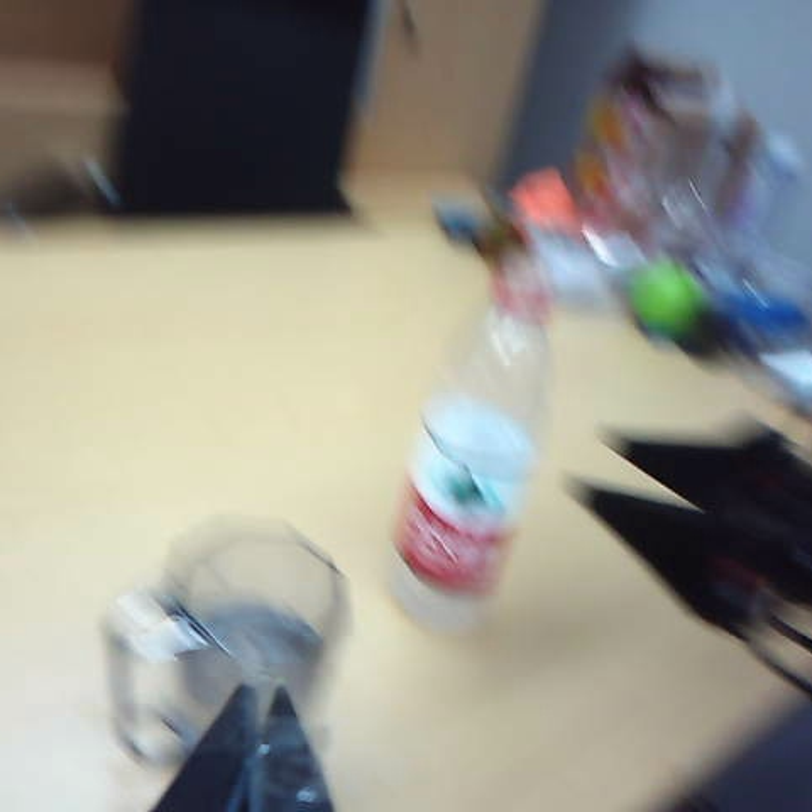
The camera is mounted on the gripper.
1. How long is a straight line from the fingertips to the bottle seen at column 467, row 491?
35.4 cm
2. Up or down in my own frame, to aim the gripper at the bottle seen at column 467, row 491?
down
